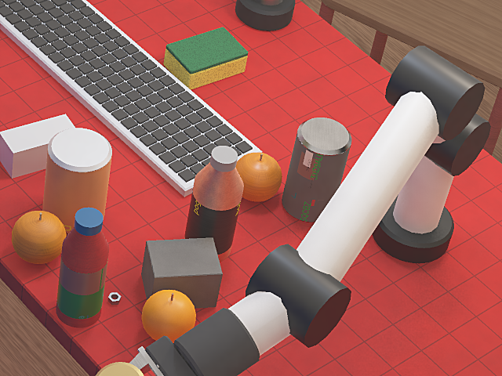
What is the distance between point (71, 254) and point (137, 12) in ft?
1.94

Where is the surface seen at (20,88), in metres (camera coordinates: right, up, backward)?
(-0.299, 0.129, -2.015)

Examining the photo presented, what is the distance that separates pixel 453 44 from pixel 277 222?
1088mm

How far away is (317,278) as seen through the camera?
5.162 feet

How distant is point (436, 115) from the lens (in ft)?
5.51

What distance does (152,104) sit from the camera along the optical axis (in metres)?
2.01

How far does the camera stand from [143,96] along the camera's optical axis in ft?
6.62

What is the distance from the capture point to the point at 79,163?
5.812 ft

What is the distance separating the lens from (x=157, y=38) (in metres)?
2.13

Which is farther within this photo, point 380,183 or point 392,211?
point 392,211

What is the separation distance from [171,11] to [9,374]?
2.889 ft

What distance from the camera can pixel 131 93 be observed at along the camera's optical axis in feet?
6.61

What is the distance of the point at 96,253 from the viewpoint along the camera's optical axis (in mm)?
1669

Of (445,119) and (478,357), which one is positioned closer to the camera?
(445,119)

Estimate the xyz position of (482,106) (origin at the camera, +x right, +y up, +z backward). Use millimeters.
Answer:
(522, 185, -3512)

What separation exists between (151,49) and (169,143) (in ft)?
0.68

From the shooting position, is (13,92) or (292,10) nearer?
(13,92)
